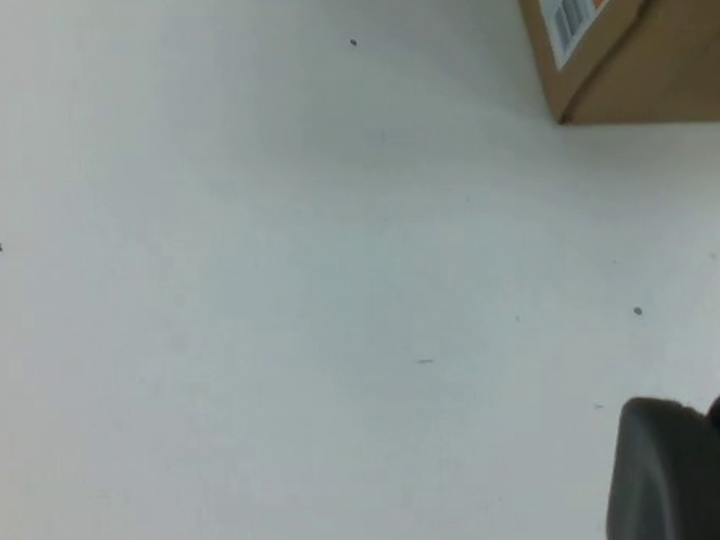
<question>i need the depth for pixel <180, 303>
No need to be exact.</question>
<answer>344 millimetres</answer>
<question>Could you estimate how far pixel <651, 84> is from the camera? No need to be exact.</question>
<answer>395 millimetres</answer>
<question>Range to pixel <596, 488>? No need to be exact.</question>
<answer>349 millimetres</answer>
<question>what is distance of pixel <201, 382> to the camera
No need to be exact.</question>
<answer>334 millimetres</answer>
